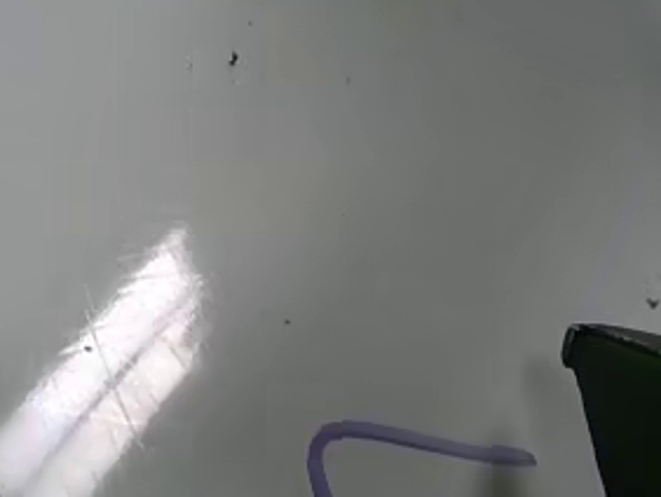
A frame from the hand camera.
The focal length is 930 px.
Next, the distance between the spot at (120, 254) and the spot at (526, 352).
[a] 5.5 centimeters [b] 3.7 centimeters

a

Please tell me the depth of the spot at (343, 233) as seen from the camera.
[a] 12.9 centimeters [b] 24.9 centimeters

a

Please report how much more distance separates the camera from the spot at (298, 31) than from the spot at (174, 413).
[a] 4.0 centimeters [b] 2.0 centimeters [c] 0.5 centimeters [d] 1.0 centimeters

a

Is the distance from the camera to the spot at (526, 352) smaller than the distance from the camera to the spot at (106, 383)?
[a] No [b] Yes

a

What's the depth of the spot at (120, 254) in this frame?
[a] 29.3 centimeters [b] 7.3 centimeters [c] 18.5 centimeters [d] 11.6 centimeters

d

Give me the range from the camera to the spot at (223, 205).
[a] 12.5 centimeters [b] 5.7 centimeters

a

